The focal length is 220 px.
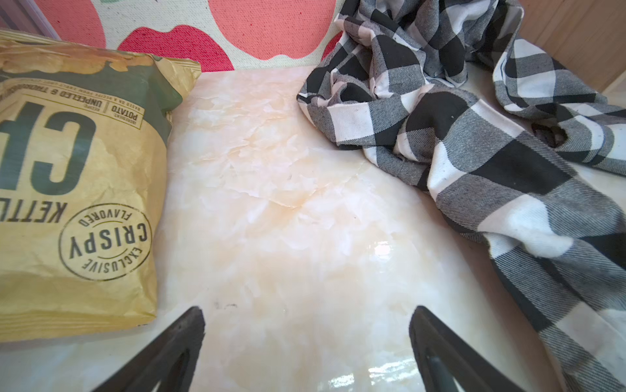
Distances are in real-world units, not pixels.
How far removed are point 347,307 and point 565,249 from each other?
124 millimetres

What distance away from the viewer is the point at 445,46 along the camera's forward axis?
270mm

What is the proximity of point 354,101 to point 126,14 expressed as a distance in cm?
33.3

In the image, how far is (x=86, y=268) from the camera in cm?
12.6

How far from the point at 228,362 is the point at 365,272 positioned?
103 millimetres

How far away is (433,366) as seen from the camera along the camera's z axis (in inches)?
3.23

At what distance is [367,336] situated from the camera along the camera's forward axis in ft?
0.46

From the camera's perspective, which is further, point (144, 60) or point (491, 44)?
point (491, 44)

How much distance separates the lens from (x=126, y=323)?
0.13 metres

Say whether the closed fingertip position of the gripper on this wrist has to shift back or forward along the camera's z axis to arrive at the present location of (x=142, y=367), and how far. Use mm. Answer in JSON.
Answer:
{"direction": "back", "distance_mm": 33}

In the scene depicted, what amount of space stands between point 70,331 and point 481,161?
0.28m

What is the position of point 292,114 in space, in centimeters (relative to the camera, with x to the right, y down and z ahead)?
(-2.3, -9.2, 27.4)

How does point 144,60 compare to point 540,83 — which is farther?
point 540,83

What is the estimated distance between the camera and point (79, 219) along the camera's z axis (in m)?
0.13

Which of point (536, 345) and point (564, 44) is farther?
point (564, 44)

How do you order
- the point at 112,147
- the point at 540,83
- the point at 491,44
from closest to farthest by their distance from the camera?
the point at 112,147
the point at 540,83
the point at 491,44

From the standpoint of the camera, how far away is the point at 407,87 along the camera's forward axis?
0.23m

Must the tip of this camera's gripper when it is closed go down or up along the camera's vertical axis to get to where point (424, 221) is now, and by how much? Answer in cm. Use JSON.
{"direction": "up", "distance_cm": 2.7}

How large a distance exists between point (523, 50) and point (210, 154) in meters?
0.46

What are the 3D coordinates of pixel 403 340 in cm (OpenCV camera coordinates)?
(5.9, 8.8, 13.9)

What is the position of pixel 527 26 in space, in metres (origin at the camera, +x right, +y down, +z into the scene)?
(0.335, -0.240, 0.336)

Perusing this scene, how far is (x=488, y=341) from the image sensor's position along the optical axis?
0.458 ft

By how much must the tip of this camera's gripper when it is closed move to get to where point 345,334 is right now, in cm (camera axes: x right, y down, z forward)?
(2.2, 3.5, 4.5)

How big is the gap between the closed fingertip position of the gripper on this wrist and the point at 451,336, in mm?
52

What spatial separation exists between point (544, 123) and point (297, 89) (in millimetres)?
302

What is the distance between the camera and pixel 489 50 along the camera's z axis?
1.087 feet

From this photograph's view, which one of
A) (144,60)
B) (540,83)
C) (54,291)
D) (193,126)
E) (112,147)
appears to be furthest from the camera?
(540,83)
